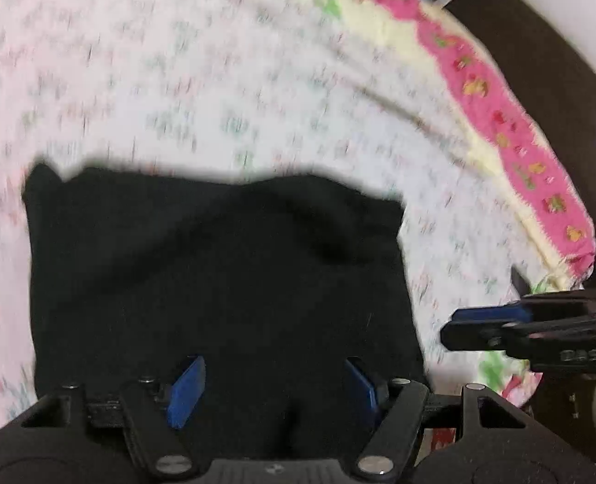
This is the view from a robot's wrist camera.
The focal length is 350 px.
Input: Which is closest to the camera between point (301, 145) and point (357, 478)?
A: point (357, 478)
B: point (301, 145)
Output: A: point (357, 478)
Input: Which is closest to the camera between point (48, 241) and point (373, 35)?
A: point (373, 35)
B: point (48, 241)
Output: B: point (48, 241)
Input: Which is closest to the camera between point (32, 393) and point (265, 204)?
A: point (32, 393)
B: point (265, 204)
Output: A: point (32, 393)
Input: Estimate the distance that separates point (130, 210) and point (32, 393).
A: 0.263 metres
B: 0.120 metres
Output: B: 0.120 metres
